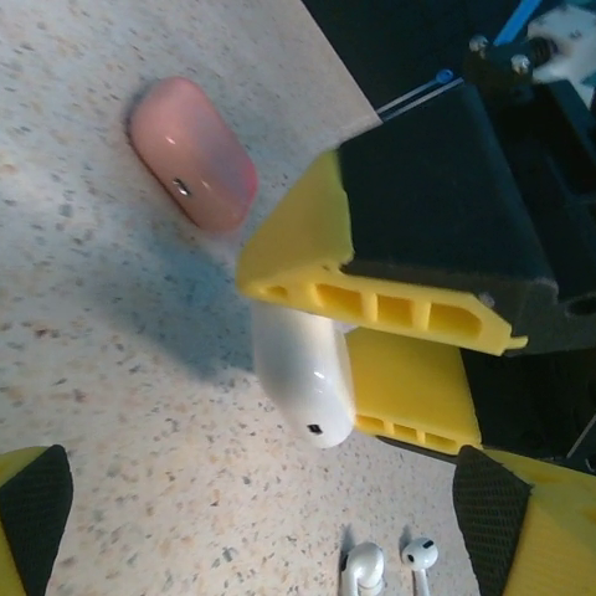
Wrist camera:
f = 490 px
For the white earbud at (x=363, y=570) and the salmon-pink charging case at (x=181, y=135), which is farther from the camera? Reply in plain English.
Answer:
Given the white earbud at (x=363, y=570) and the salmon-pink charging case at (x=181, y=135), the farther one from the lens is the white earbud.
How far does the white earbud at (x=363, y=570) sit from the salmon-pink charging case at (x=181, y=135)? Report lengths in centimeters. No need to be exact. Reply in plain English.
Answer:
The distance of the salmon-pink charging case at (x=181, y=135) from the white earbud at (x=363, y=570) is about 19 centimeters.
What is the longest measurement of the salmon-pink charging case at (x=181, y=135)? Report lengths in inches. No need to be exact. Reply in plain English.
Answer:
At its longest, the salmon-pink charging case at (x=181, y=135) measures roughly 2 inches.
